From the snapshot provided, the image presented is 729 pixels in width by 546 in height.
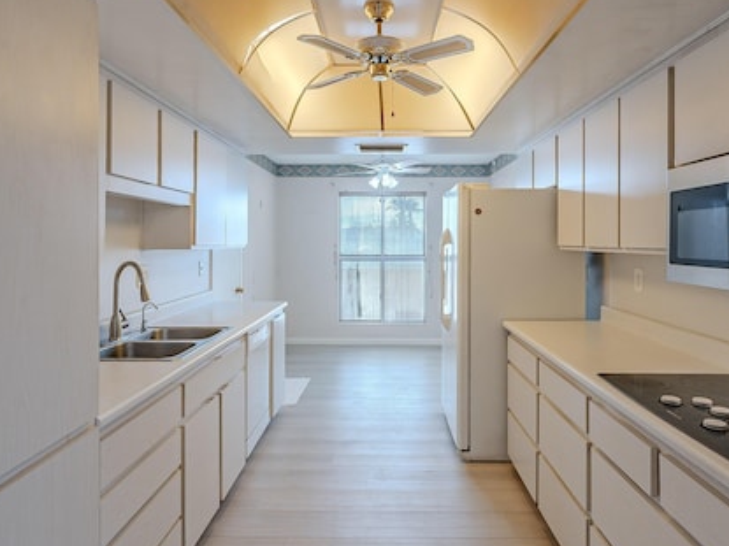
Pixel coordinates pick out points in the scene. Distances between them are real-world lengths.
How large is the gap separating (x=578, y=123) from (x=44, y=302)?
281 centimetres

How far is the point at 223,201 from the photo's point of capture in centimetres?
372

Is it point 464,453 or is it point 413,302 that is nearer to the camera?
point 464,453

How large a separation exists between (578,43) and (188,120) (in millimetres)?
2254

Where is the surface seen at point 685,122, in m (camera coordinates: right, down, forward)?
(1.23, -0.58, 1.83)

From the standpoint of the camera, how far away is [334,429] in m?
3.81

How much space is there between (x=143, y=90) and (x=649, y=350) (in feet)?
9.25

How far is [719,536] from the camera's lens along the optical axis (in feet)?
3.92

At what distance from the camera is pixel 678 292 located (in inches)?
96.8

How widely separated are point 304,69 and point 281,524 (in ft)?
9.14

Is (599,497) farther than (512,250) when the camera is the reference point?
No

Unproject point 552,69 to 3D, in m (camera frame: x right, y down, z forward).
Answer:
(0.86, -0.94, 2.20)

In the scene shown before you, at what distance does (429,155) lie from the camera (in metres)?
4.99

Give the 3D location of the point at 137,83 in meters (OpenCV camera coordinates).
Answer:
(-1.10, -0.93, 2.42)

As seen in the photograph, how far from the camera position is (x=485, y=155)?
505 centimetres

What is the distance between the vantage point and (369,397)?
14.8 feet

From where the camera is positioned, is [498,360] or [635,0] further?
[498,360]

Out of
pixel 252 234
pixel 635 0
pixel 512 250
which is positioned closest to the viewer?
pixel 635 0

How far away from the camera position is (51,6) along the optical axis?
124cm

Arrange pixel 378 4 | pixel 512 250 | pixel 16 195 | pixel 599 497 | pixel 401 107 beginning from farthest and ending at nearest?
pixel 401 107 → pixel 512 250 → pixel 378 4 → pixel 599 497 → pixel 16 195

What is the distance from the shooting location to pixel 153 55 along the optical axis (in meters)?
2.08

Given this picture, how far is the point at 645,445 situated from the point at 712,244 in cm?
70

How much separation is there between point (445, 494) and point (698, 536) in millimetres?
1741
